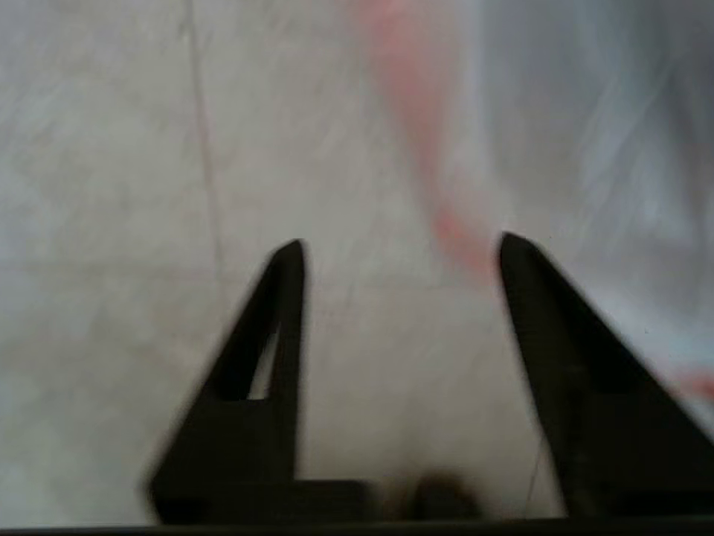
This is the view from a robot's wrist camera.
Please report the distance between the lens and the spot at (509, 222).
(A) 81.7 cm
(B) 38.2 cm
(B) 38.2 cm
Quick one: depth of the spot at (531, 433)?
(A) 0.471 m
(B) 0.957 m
(A) 0.471 m
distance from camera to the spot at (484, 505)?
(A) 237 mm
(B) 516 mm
(B) 516 mm
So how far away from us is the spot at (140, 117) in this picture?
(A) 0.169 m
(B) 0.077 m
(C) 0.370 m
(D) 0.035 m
(C) 0.370 m
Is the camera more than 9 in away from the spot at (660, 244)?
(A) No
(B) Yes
(B) Yes
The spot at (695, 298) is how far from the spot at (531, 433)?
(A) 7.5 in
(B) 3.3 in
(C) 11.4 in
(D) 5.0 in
(A) 7.5 in
